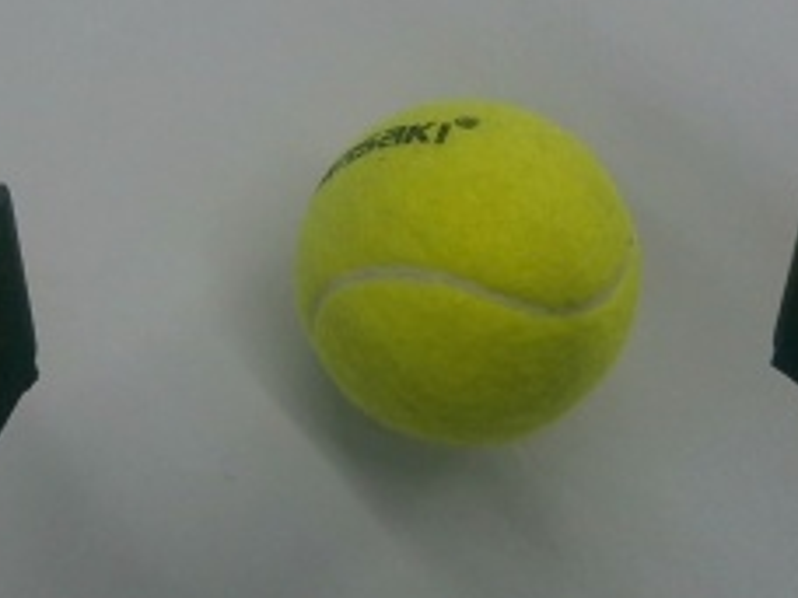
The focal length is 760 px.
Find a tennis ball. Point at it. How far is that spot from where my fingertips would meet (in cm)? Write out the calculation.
Where the fingertips would meet: pixel (409, 267), depth ≈ 11.2 cm
Tennis ball: pixel (470, 260), depth ≈ 12.2 cm
Forward = object depth - fingertip depth = 12.2 - 11.2 = 1.0 cm
Right of the fingertips ≈ 1.1 cm
Down from the fingertips ≈ -0.1 cm
Distance = √(forward² + right² + down²) = √(1.0² + 1.1² + (-0.1)²) = 1.5 cm
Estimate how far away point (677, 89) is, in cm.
21.3
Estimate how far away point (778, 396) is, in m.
0.181
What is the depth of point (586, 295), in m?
0.125
